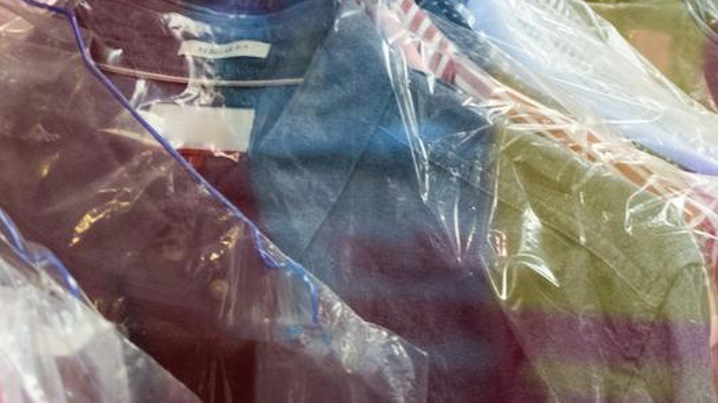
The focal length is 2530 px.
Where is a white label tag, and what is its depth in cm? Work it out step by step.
Pixel: (202, 125)
Edge pixels: (138, 110), (250, 132)
Size in the image = √((250 - 138)² + (132 - 110)²) = 114 px
Actual size ≈ 4.6 cm
Distance = focal length · actual size / size in the image = 2530 · 4.6 / 114 = 102.1 cm
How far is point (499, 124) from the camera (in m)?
0.976
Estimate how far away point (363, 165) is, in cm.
98.4
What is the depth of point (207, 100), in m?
1.029
